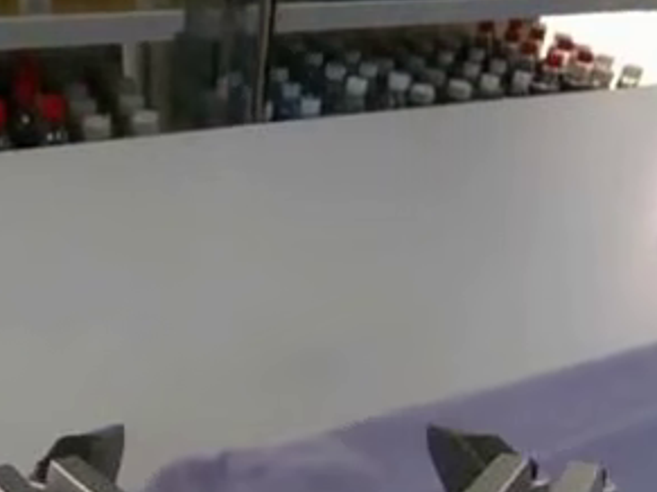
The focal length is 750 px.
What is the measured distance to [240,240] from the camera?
14.49 inches

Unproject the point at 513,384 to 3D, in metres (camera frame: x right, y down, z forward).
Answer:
(0.073, 0.056, 0.310)

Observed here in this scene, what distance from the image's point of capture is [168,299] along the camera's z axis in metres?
0.320

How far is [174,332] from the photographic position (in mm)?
302

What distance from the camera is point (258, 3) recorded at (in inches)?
34.56

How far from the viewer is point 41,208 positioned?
14.26 inches

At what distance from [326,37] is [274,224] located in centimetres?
98.8

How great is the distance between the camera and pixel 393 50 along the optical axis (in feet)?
4.513

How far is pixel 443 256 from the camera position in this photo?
1.272 ft

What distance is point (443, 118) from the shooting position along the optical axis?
0.548 m

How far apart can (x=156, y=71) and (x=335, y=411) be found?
883 millimetres

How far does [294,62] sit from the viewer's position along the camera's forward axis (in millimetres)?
1253

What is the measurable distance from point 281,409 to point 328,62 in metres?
1.080

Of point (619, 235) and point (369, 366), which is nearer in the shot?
point (369, 366)

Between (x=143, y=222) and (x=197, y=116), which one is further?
(x=197, y=116)

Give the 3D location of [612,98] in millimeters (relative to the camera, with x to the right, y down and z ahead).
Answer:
(228, -120, 642)

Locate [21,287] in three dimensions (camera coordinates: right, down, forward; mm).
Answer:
(-133, 18, 308)

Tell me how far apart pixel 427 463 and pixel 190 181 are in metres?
0.216

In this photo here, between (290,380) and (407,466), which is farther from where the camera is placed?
(290,380)

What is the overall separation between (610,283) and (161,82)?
80.3cm

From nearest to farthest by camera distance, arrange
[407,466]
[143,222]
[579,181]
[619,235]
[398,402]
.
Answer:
[407,466] → [398,402] → [143,222] → [619,235] → [579,181]

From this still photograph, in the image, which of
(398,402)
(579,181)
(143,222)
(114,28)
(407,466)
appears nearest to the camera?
(407,466)

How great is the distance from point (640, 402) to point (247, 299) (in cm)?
16.5
